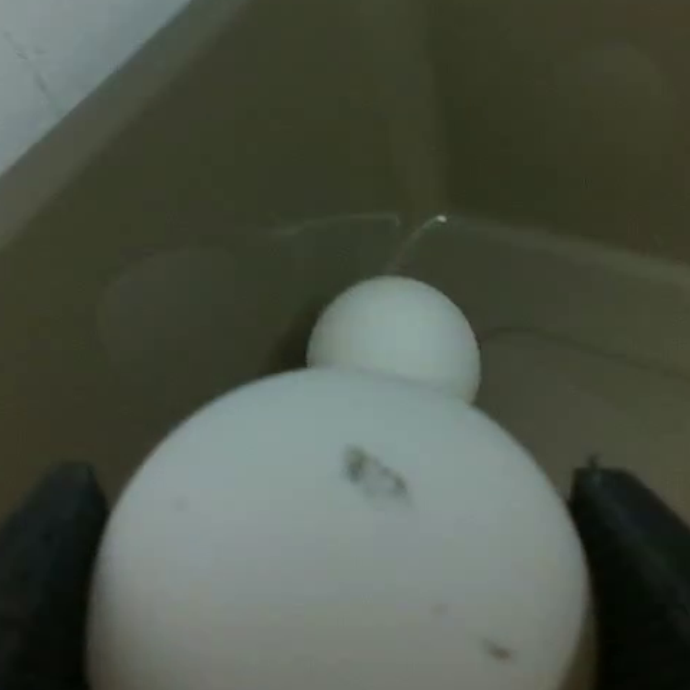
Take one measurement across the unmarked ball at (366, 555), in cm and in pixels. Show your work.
Real size: about 3.8 cm
Endpoints: (98, 555), (582, 555)
Size in pixels = 582 - 98 = 484 px
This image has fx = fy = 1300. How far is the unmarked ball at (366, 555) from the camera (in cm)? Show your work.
Depth = focal length * real size / size in pixels = 1300 * 3.8 / 484 = 10.2 cm
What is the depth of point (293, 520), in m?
0.098
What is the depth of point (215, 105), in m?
0.273
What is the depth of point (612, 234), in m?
0.362
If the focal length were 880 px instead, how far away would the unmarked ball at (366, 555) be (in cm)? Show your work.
Depth = focal length * real size / size in pixels = 880 * 3.8 / 484 = 6.9 cm
